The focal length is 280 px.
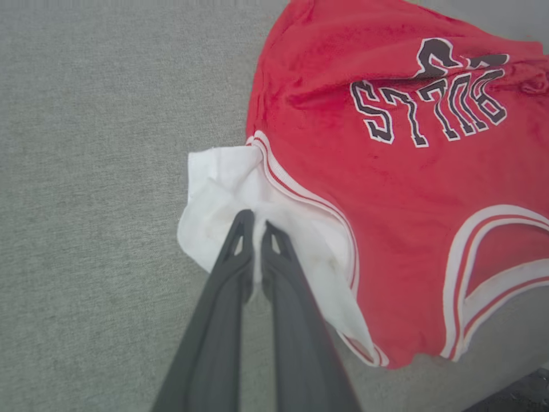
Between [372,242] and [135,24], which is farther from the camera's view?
[135,24]

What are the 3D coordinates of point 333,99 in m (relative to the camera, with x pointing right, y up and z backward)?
(0.048, 0.086, -0.223)

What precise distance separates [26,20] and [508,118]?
449 mm

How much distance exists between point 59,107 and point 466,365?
0.33m

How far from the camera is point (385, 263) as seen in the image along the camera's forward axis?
18.5 cm

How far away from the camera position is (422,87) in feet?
0.81

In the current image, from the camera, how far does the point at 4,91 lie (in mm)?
190

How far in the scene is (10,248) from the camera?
15.2 centimetres

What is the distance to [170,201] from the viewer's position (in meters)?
0.18

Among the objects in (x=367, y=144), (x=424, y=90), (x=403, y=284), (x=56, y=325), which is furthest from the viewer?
(x=424, y=90)

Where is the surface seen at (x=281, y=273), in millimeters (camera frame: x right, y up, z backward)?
(2, -17, -73)

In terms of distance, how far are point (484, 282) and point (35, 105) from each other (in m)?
0.34

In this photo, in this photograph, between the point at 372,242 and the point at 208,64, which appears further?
the point at 208,64

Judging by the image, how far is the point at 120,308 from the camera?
6.02 inches

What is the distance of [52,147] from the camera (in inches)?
6.99

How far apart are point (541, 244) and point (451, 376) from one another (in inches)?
5.22

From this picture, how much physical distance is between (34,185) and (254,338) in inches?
6.49

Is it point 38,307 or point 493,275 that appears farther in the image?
point 493,275

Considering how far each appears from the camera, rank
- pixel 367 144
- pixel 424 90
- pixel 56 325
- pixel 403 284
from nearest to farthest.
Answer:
pixel 56 325, pixel 403 284, pixel 367 144, pixel 424 90

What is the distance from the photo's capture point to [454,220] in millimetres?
207

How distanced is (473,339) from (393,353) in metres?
0.07

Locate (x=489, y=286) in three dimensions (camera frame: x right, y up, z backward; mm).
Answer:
(152, -57, -196)

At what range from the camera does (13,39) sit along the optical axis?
21.5 centimetres
